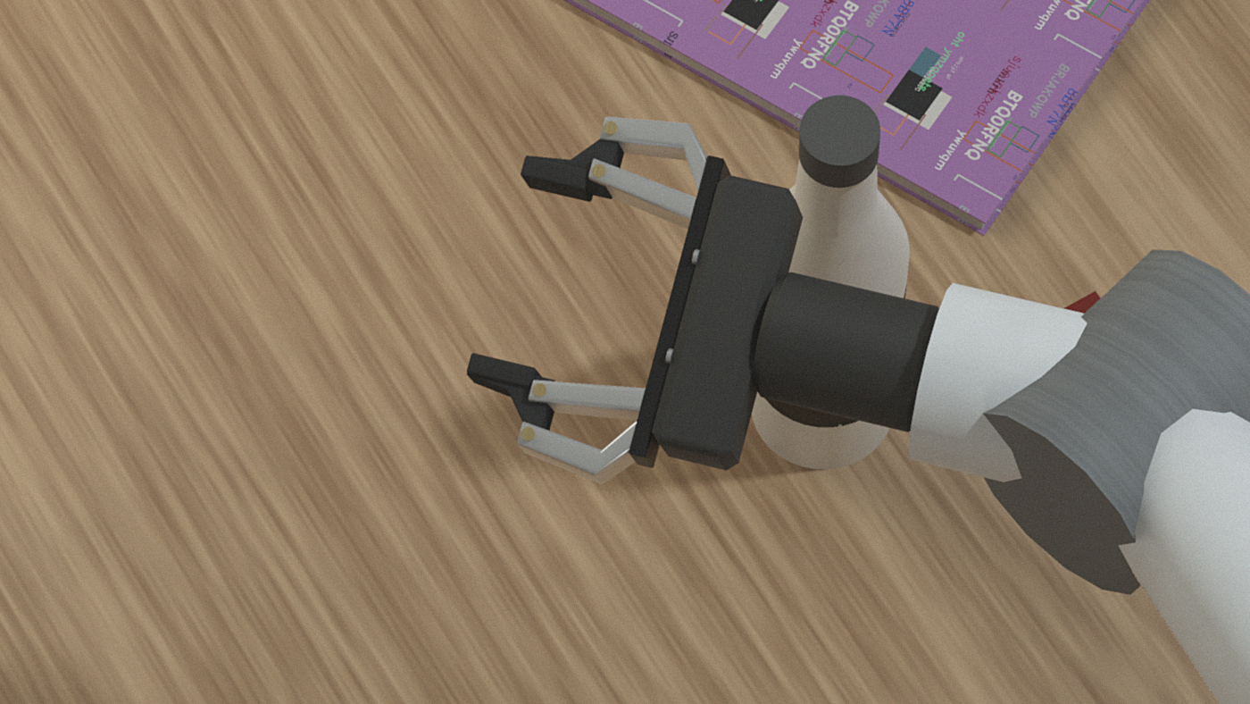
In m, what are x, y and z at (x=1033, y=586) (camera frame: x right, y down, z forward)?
(0.167, 0.096, 1.737)

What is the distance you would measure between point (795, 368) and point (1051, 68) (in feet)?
1.624

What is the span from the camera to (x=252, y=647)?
172.9 centimetres

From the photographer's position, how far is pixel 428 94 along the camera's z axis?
184.5 centimetres

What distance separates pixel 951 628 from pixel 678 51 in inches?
11.39

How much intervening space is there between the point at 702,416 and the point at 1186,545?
0.546 ft

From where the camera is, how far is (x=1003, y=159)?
71.39 inches

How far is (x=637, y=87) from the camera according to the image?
72.66 inches

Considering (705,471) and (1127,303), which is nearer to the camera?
(1127,303)

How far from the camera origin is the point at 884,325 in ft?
4.492

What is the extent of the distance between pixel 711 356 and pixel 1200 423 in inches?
6.35

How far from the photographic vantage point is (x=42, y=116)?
1843mm

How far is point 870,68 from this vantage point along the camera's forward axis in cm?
183.5

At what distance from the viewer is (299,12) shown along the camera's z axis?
1.865 meters

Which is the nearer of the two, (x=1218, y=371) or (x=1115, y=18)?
(x=1218, y=371)

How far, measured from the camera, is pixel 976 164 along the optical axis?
181.2 cm

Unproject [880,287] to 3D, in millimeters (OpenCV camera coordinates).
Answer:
(99, -25, 1636)

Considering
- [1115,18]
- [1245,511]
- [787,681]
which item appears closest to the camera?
[1245,511]

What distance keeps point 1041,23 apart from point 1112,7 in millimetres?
32

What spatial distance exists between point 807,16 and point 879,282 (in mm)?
245

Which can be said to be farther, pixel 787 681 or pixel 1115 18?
pixel 1115 18

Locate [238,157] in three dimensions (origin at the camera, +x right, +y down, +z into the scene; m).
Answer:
(-0.167, -0.084, 1.832)

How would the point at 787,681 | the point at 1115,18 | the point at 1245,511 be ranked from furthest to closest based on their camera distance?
the point at 1115,18, the point at 787,681, the point at 1245,511
